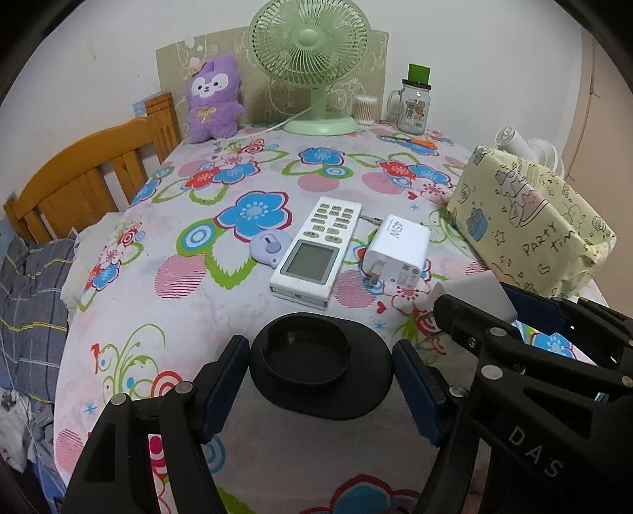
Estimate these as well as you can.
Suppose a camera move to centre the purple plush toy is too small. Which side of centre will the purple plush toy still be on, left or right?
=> Left.
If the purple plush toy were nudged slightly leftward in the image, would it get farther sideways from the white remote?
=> Yes.
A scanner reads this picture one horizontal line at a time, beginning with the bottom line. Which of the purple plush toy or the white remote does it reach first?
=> The white remote.
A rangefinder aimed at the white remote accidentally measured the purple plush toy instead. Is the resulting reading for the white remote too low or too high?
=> Too high.
